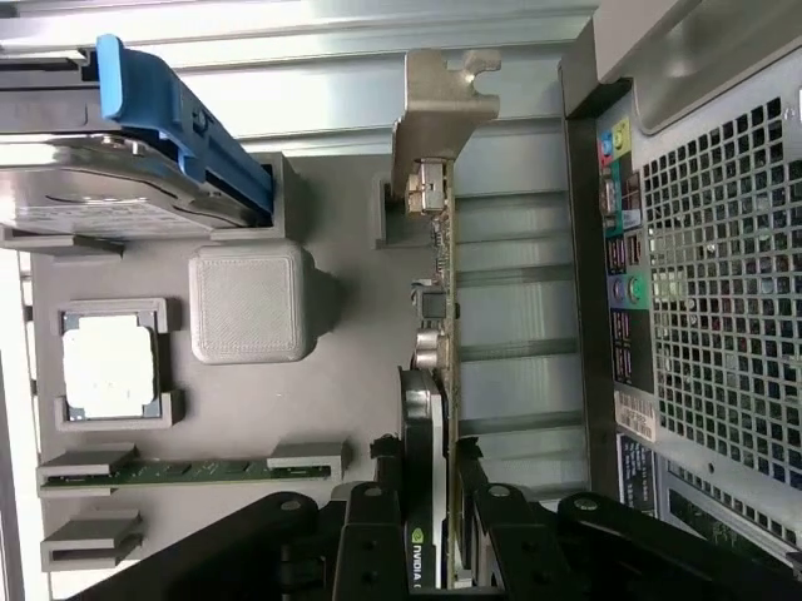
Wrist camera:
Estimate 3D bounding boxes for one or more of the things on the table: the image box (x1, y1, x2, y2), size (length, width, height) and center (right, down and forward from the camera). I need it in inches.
1. gray plastic holder: [40, 510, 143, 572]; [1.5, 0.8, 0.9]; [-6.0, 4.7, 9.5] in
2. gray plastic holder: [36, 443, 138, 498]; [1.5, 0.7, 0.9]; [-6.1, 3.3, 9.5] in
3. gray plastic holder: [267, 442, 346, 482]; [1.4, 0.5, 1.0]; [-1.8, 3.1, 9.6] in

